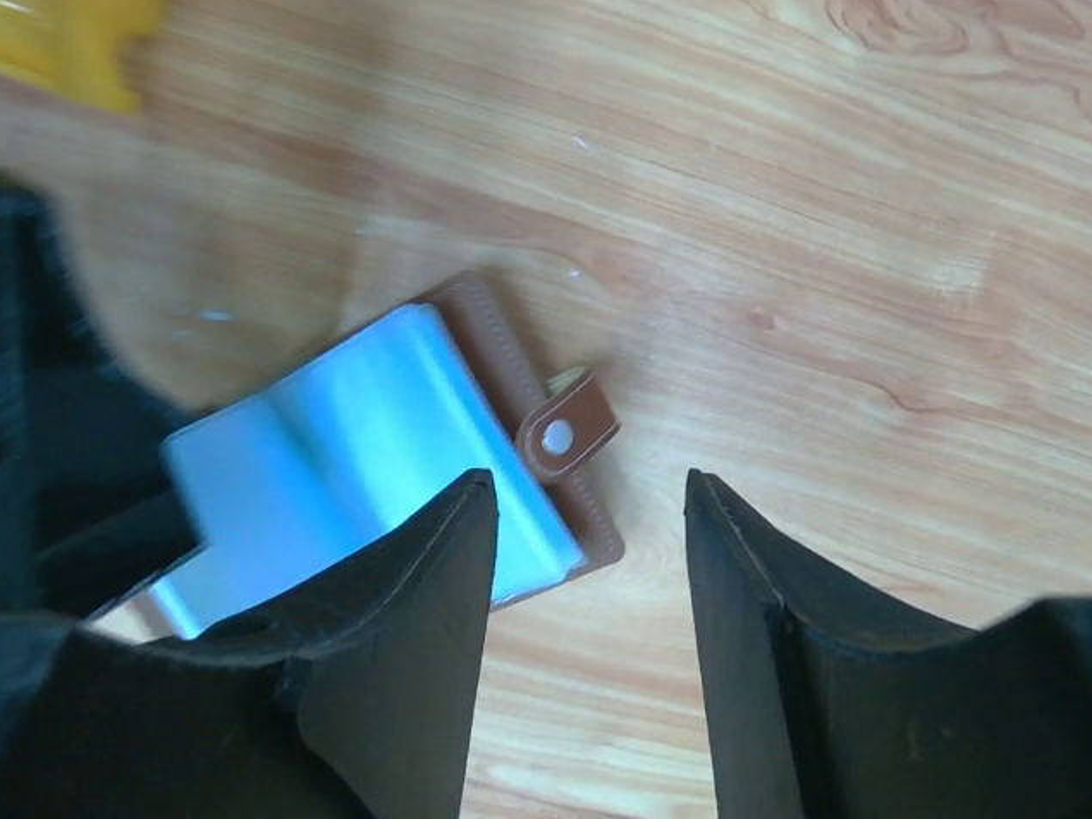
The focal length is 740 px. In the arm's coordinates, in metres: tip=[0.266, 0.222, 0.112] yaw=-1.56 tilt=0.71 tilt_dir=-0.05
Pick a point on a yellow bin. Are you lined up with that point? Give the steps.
Yellow bin: pixel (49, 36)
Going straight down, the gripper lands at: (562, 424)
Error right in the picture ~ -0.122 m
Error up in the picture ~ 0.101 m
Picture right, in the arm's axes = (cos(yaw), sin(yaw)) = (cos(-1.56), sin(-1.56)) = (0.011, -1.000)
Picture up, in the arm's axes = (-sin(yaw), cos(yaw)) = (1.000, 0.011)
Move = error right * picture right + error up * picture up = -0.122 * (0.011, -1.000) + 0.101 * (1.000, 0.011) = (0.100, 0.123) m
Target = tip + move = (0.266, 0.222) + (0.100, 0.123) = (0.366, 0.345) m
Length of the move = sqrt(0.100**2 + 0.123**2) = 0.159 m
Lined up (within 0.02 m)? 0.159 >= 0.02, so no
